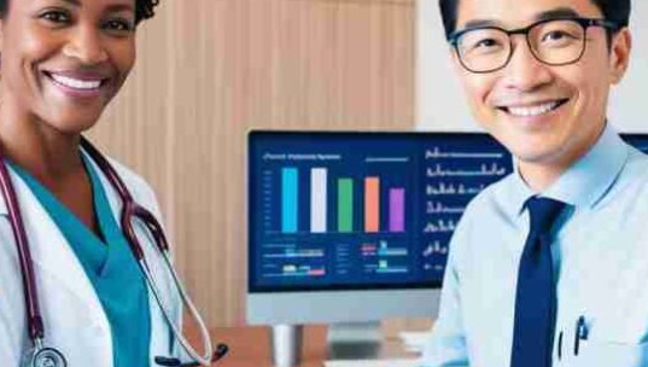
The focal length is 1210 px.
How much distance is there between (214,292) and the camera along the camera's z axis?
4292mm

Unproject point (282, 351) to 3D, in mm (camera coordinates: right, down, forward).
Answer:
(-89, 366, 2634)

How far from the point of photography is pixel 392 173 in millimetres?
2708

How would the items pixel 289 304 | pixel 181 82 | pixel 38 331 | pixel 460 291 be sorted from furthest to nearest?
pixel 181 82 → pixel 289 304 → pixel 460 291 → pixel 38 331

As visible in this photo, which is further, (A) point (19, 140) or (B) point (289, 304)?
(B) point (289, 304)

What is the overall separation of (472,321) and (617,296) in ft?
0.90

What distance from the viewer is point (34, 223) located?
1.48m

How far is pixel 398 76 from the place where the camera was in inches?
181

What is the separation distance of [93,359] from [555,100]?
0.64 metres

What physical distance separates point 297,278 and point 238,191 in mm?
1698

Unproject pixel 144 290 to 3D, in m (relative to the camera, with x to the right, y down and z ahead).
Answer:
(-0.23, 0.14, 1.58)

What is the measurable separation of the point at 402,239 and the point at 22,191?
1.33 metres

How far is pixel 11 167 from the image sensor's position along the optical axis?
4.97 ft

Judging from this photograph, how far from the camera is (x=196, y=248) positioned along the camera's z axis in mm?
4240

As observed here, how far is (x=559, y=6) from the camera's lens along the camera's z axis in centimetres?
146

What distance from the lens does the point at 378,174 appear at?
2699mm

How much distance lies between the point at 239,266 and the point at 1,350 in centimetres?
295

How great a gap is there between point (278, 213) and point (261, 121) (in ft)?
5.70

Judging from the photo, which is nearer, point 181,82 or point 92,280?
point 92,280

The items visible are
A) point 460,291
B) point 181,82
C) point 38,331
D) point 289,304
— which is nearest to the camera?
point 38,331

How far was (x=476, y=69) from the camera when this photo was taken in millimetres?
1509

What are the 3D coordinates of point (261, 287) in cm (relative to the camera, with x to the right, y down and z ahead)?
(-13, 22, 261)

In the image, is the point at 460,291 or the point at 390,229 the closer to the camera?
the point at 460,291
